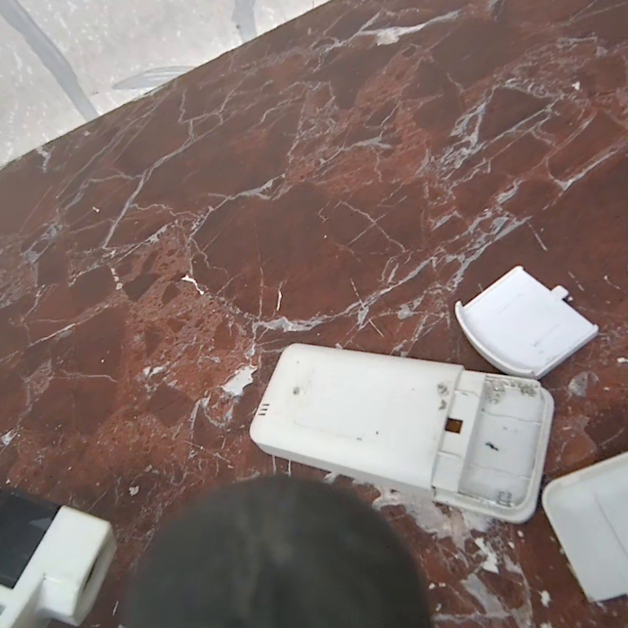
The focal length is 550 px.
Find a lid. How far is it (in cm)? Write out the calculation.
Pixel: (523, 329)
Endpoints: (481, 353), (565, 290)
Size in the image = sqrt((565 - 481)**2 + (353 - 290)**2) = 105 px
True size ~ 4.8 cm
Distance from the camera = focal length * true size / size in the image = 550 * 4.8 / 105 = 25.1 cm
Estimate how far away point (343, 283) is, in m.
0.313
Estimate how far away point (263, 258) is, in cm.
35.4
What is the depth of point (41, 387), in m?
0.378
